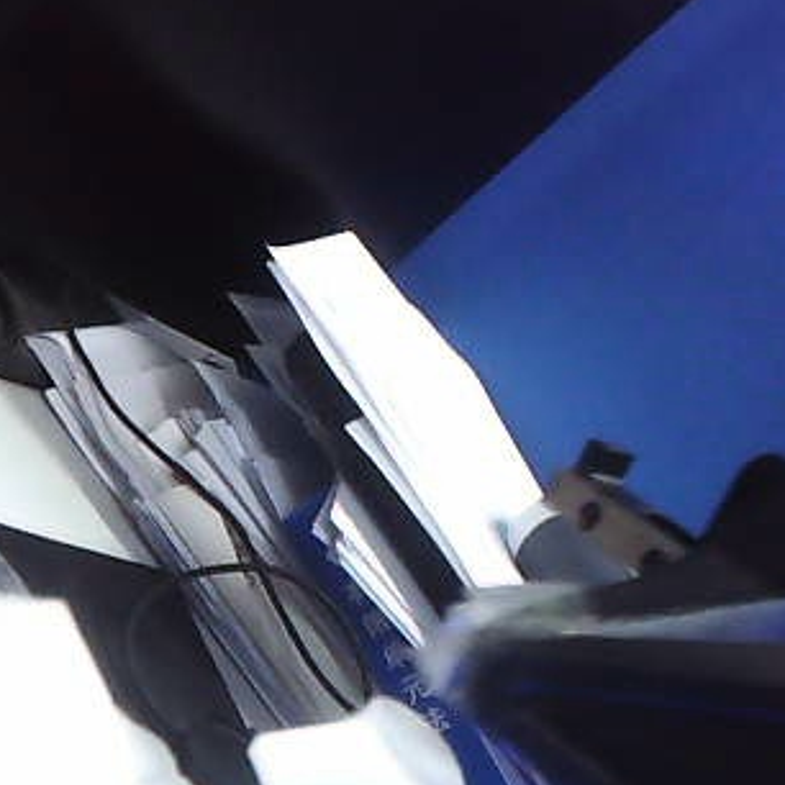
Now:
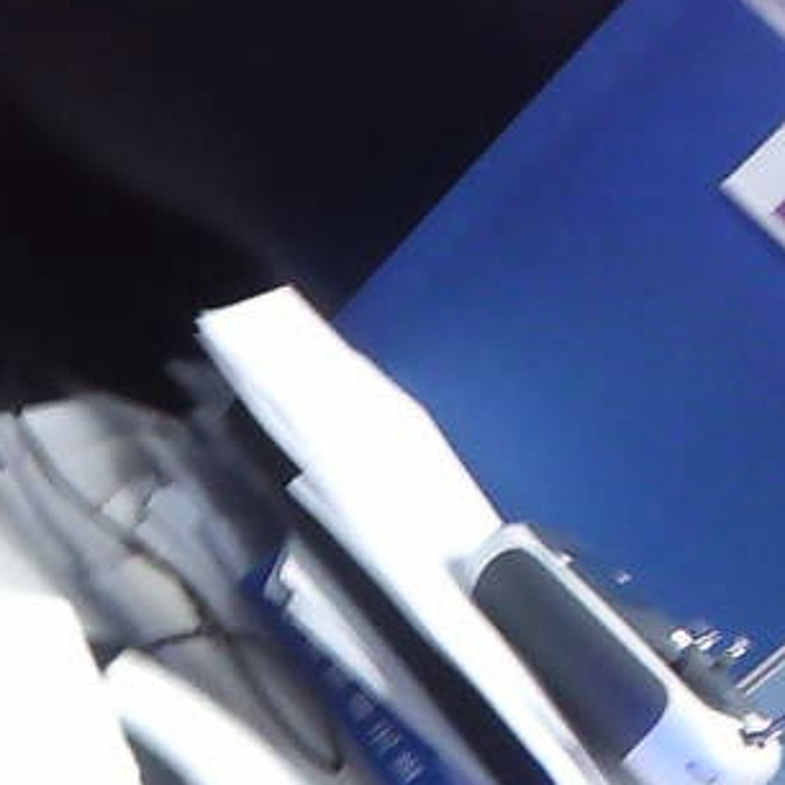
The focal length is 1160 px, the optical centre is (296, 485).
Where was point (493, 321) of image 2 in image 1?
[554, 287]
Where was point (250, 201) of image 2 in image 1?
[325, 138]
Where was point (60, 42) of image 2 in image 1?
out of view
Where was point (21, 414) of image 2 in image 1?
[76, 335]
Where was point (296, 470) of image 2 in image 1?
[355, 411]
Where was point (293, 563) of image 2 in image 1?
[340, 506]
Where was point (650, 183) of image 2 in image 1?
[730, 159]
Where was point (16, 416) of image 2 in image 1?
[71, 337]
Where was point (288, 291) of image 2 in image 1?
[349, 236]
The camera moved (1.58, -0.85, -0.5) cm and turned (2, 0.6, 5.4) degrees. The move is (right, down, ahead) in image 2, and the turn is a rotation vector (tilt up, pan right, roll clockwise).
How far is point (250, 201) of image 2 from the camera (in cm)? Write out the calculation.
Same point in image 1: (325, 138)
Lens distortion: small
Without the rotation = (325, 138) rotated by (-2, -0.6, -5.4) degrees = (282, 181)
Disparity in x = 282 - 250 = 32 px
Pixels from centre = 282 - 296 = -14 px
Depth = (focal length * move right - pixels from centre * move ahead) / disparity = (1160 * 1.58 - (-14) * (-0.5)) / 32 = (1832.8 - 7) / 32 = 1825.8 / 32 = 57.1 cm
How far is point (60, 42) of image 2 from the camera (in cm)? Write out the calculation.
Same point in image 1: out of view, so can't triangulate
Depth ≈ 44.6 cm
